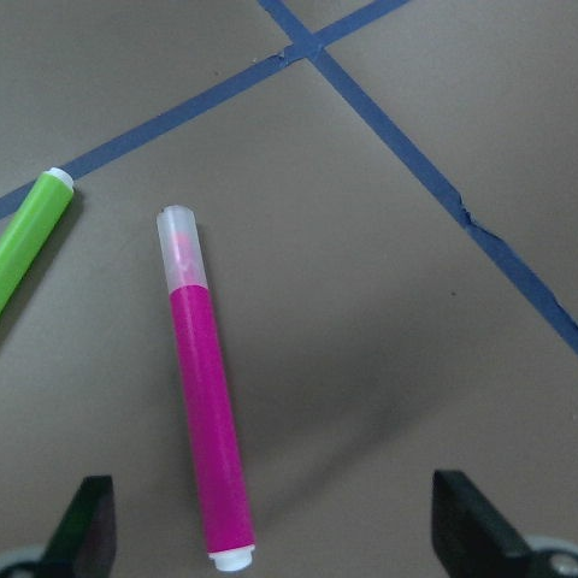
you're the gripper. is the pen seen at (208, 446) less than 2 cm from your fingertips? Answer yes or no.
no

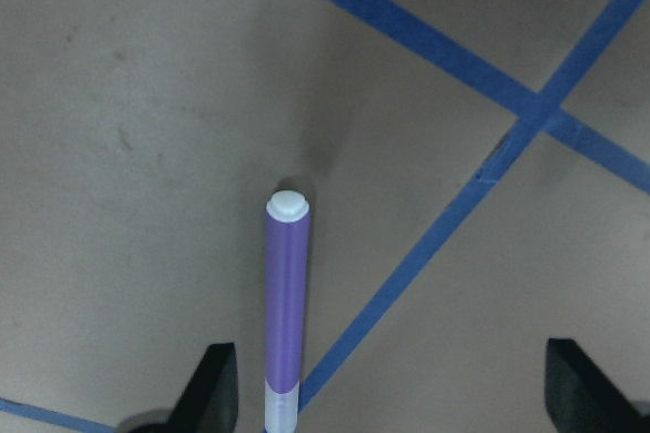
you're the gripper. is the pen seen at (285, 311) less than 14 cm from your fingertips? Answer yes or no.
yes

